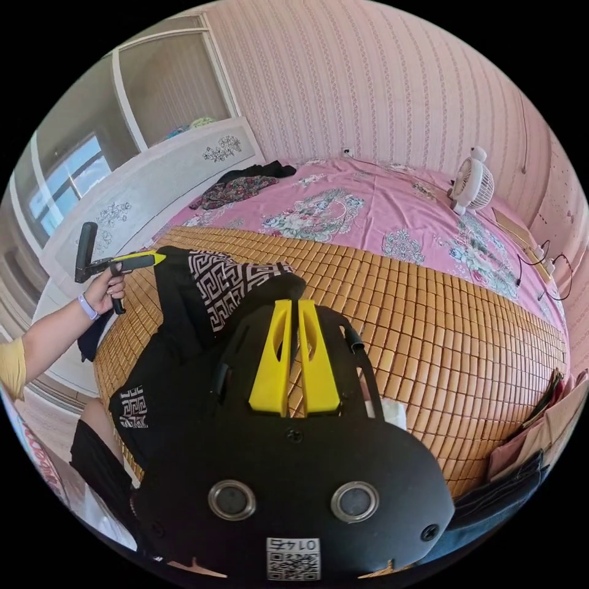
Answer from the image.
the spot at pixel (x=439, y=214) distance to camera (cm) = 45.3
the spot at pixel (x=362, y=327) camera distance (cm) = 29.6
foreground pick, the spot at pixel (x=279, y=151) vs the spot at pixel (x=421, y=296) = spot at pixel (x=421, y=296)
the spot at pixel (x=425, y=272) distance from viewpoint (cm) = 33.2
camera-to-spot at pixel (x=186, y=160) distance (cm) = 78.1
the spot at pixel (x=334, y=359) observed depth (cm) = 7.5
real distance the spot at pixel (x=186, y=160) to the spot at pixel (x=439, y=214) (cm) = 144.0
